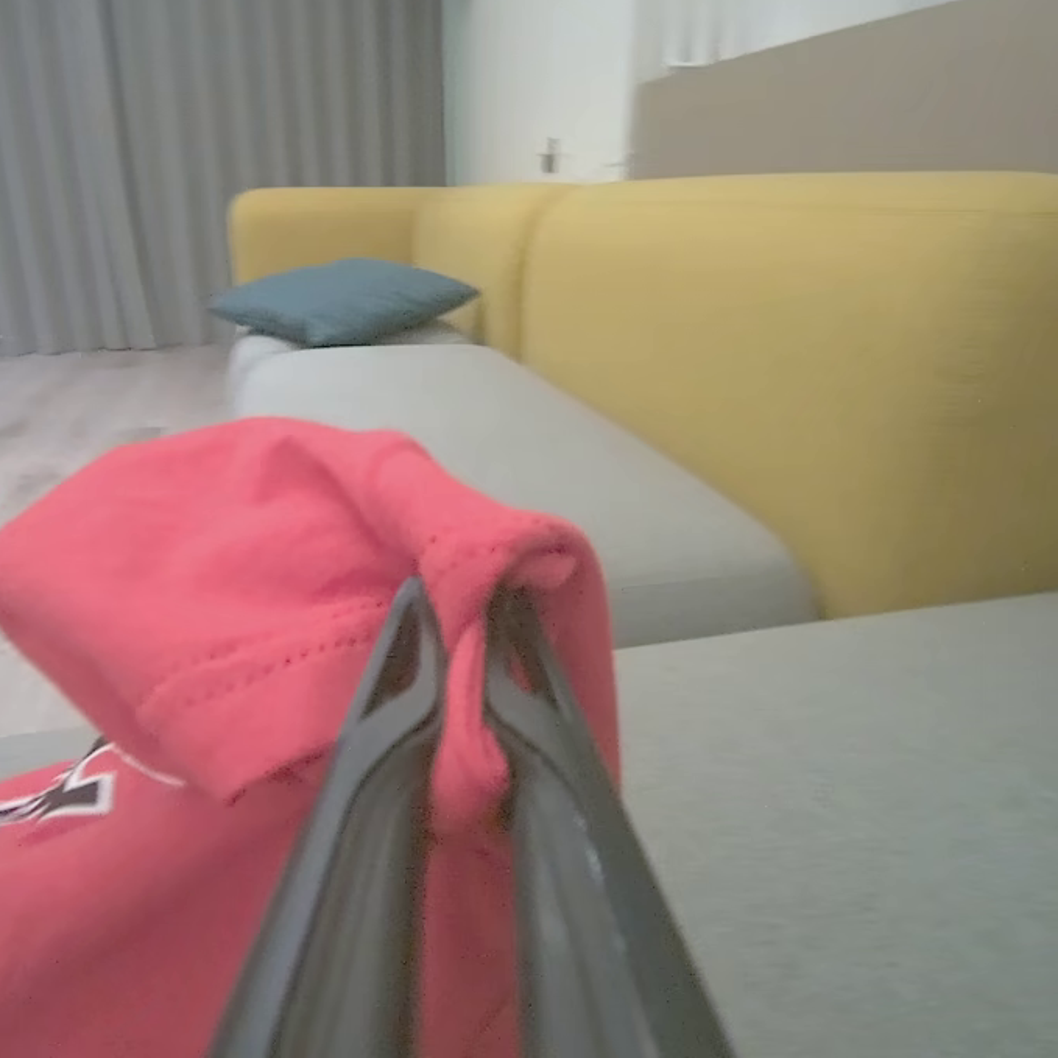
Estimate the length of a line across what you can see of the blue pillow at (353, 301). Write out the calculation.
Real size ≈ 51.9 cm
Edge pixels: (239, 324), (456, 281)
Size in pixels = sqrt((456 - 239)^2 + (324 - 281)^2) = 221 px
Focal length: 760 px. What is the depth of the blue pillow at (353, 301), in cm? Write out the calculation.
Depth = focal length * real size / size in pixels = 760 * 51.9 / 221 = 178.5 cm
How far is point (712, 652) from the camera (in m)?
0.51
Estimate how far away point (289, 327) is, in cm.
165.1
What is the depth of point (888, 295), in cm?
67.3
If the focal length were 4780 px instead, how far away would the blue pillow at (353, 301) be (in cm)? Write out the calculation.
Depth = focal length * real size / size in pixels = 4780 * 51.9 / 221 = 1122.5 cm
